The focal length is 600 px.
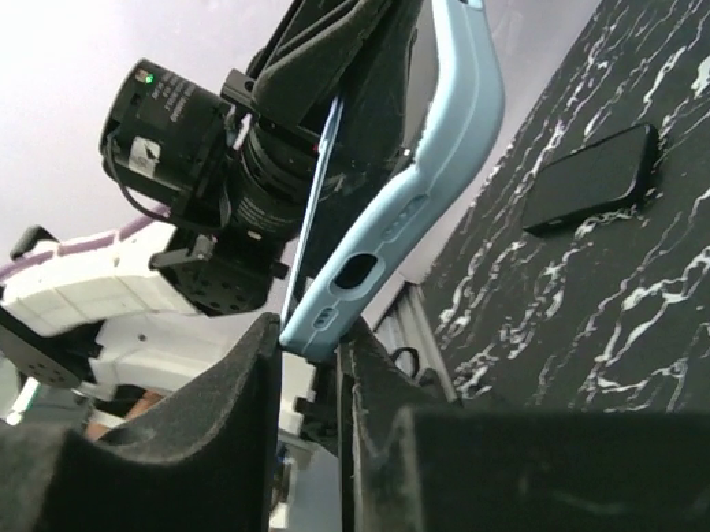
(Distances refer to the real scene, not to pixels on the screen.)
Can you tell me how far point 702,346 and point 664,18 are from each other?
1.122 ft

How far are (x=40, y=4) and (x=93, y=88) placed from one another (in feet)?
0.344

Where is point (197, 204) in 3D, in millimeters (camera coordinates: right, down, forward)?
(-87, -34, 326)

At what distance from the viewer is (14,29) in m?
0.670

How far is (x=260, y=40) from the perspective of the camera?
2.280 ft

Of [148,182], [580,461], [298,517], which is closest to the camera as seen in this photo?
[580,461]

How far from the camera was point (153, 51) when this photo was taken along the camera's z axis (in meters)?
0.691

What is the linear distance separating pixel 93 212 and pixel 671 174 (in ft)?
2.162

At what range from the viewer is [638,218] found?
18.28 inches

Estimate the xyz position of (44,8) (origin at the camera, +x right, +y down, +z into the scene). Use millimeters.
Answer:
(-358, -296, 664)

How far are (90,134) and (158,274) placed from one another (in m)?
0.436

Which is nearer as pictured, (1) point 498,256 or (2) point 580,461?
(2) point 580,461

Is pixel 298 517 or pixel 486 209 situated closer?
pixel 486 209

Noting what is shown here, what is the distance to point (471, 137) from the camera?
9.1 centimetres

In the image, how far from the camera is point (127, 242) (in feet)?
1.336

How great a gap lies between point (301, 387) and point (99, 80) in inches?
18.01

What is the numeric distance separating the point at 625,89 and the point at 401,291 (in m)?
0.406

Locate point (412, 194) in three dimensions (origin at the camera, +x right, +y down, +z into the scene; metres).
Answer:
(0.009, -0.011, 0.095)

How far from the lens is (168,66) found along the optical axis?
69.9cm

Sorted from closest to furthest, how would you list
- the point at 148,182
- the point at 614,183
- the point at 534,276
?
the point at 148,182
the point at 614,183
the point at 534,276

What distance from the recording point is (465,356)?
2.020ft

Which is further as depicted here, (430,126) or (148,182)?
(148,182)

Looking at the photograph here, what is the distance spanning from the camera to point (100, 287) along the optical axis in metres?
0.419
